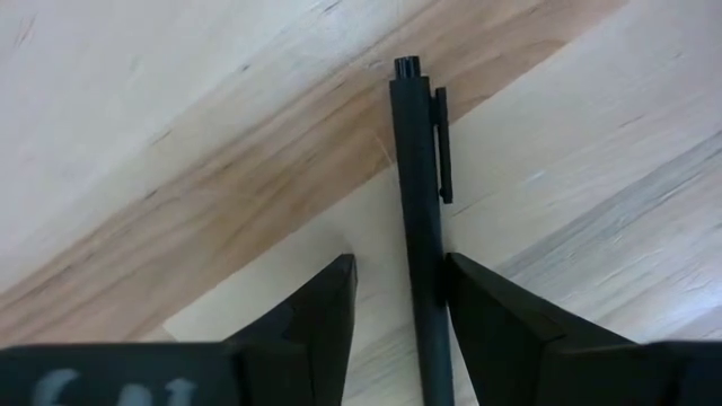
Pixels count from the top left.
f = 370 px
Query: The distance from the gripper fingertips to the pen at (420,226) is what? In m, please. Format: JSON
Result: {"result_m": 0.020}
